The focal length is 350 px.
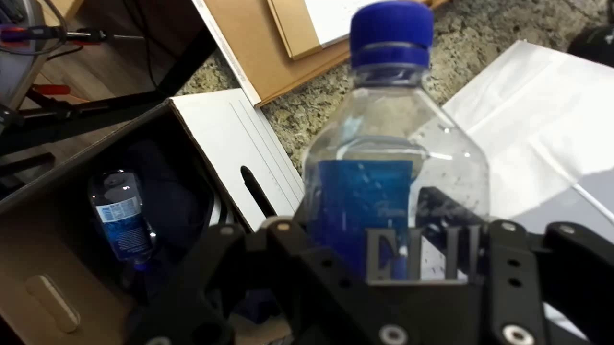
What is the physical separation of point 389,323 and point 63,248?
0.68 metres

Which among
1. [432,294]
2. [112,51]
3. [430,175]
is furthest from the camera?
[112,51]

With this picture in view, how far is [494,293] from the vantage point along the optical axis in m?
0.08

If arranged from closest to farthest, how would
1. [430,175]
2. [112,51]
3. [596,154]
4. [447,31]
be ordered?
[430,175]
[596,154]
[447,31]
[112,51]

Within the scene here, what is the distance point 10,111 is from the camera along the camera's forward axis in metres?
0.59

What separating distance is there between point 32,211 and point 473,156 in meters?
0.69

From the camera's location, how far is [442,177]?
11.4cm

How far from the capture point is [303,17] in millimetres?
528

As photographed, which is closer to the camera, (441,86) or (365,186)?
(365,186)

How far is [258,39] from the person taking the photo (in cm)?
57.3

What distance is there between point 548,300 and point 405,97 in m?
0.08

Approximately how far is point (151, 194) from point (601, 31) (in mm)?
652

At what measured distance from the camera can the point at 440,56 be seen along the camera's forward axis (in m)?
0.56

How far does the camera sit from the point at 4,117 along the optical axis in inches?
23.01

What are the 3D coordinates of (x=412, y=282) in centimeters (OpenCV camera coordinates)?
(2.8, 3.0, 9.7)

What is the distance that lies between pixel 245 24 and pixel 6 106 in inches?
17.01

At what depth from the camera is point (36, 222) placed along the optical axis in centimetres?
57.4

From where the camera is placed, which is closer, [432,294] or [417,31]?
[432,294]

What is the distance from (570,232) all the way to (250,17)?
55.5 cm

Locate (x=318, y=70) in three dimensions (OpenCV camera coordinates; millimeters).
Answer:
(15, -166, 570)

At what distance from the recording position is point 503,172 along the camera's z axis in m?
0.31

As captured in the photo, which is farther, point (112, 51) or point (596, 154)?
point (112, 51)

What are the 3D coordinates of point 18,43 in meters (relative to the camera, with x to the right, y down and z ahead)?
(-0.463, -0.206, 0.562)
